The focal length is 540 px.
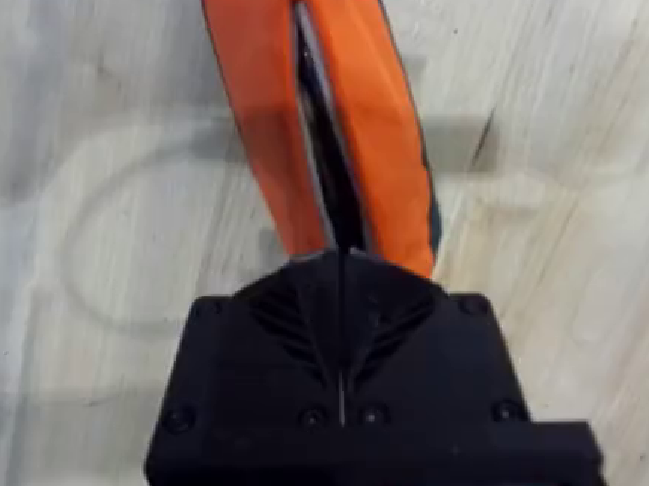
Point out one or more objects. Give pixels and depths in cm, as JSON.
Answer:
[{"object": "orange soft fabric pencil pouch", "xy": [353, 133], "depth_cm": 20.8}]

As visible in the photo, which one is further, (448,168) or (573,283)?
(573,283)

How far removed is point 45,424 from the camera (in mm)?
346

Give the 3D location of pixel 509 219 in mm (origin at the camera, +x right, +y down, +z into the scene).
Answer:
(108, -14, 316)

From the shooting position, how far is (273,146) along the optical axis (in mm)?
227

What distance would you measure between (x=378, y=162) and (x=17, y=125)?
20.5cm

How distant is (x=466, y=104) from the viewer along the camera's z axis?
11.68 inches

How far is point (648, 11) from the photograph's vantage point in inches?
11.22

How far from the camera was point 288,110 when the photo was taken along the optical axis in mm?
211

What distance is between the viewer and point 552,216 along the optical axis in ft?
1.037

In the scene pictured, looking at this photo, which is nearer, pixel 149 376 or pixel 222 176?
pixel 222 176

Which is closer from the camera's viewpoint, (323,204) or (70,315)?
(323,204)

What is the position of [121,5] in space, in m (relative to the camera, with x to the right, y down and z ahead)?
(-0.104, -0.123, 0.279)

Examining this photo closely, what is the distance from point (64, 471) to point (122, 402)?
65mm

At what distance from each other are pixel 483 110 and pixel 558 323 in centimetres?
14.1

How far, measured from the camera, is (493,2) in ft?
0.926

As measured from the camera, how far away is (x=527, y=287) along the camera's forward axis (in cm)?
32.9

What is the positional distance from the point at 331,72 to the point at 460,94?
4.57 inches
